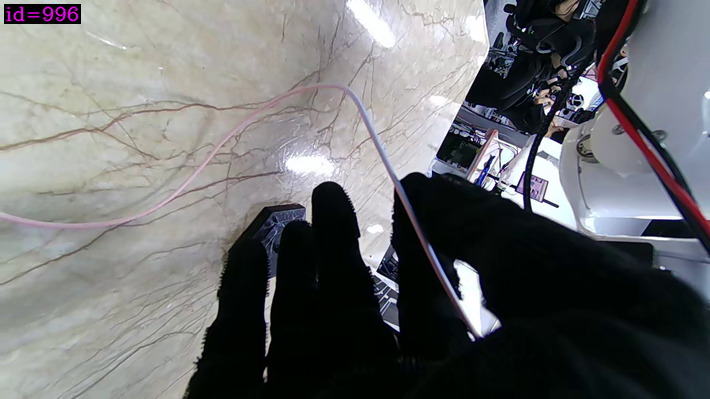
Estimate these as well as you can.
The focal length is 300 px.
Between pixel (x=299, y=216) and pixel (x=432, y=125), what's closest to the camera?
Pixel (x=299, y=216)
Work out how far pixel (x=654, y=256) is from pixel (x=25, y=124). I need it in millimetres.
301 millimetres
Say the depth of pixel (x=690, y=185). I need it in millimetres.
158 millimetres
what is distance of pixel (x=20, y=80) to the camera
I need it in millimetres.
114 millimetres
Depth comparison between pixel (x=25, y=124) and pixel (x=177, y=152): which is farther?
Pixel (x=177, y=152)
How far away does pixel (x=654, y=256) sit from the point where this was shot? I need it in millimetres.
157 millimetres
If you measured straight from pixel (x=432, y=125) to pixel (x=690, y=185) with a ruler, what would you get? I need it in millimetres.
473 millimetres
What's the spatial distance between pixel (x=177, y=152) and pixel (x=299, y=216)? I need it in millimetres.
153 millimetres
